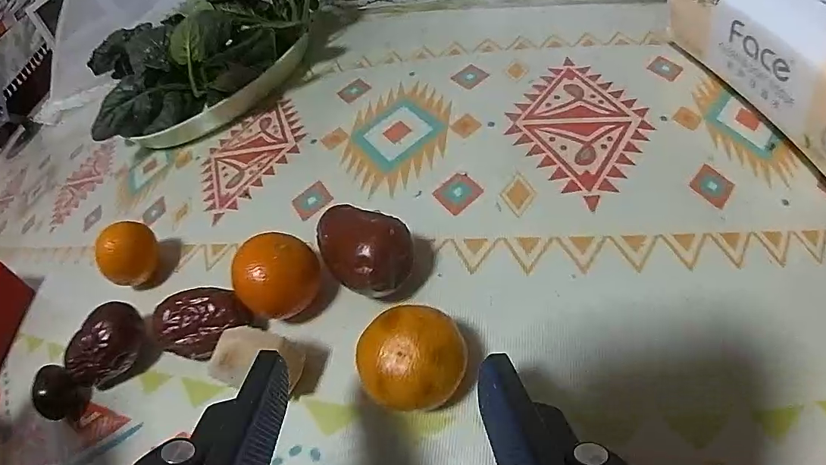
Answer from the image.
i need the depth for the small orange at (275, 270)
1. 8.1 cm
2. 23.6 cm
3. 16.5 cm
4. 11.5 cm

3.

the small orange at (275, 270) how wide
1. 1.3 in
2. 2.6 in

1.

